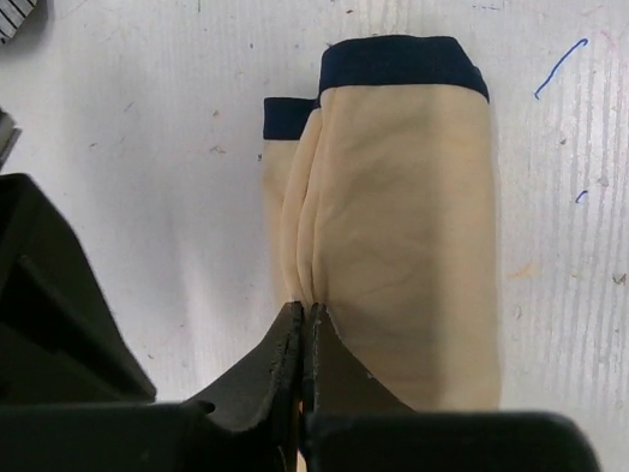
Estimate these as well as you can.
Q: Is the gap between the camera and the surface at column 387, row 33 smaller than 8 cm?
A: no
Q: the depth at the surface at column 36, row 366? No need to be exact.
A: 11 cm
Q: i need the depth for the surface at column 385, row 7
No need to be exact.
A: 17 cm
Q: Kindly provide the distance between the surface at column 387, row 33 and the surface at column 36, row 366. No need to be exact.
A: 15 cm
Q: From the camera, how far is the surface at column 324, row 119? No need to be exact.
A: 15 cm
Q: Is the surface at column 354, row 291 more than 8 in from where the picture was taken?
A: no
